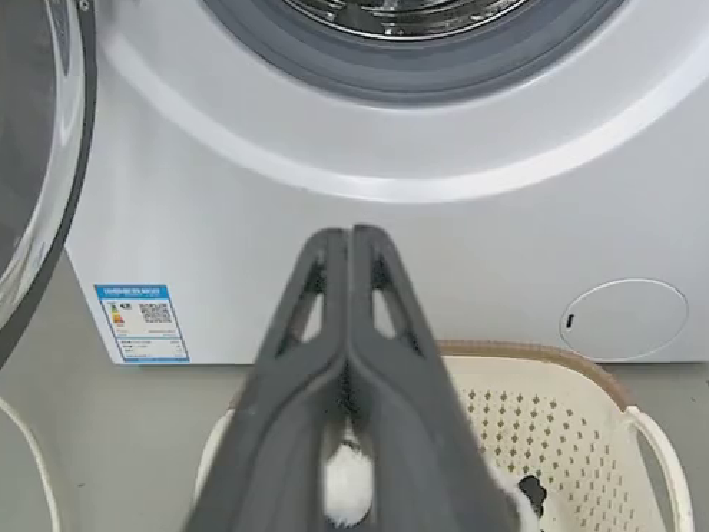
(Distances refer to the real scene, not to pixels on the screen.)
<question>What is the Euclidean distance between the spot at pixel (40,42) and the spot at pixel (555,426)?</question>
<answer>17.7 in</answer>
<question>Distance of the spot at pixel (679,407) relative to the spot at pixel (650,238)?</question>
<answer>8.1 in</answer>
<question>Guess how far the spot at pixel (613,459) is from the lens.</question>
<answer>20.1 in</answer>
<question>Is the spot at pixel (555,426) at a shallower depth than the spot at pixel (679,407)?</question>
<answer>Yes</answer>
